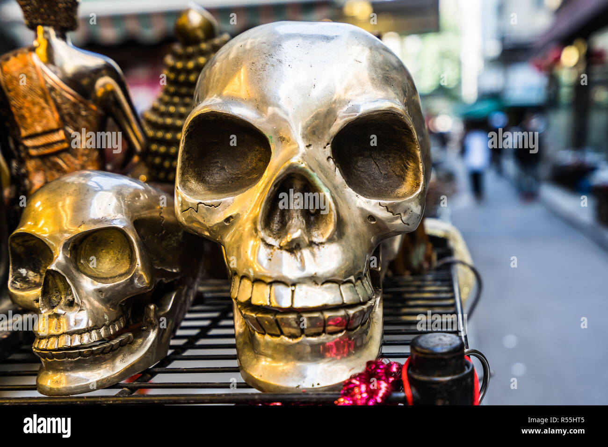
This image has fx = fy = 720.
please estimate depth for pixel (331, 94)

35.2 centimetres

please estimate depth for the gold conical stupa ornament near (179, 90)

52.5 centimetres

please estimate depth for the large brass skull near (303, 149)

34.7 centimetres

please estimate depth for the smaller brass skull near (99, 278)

37.5 centimetres

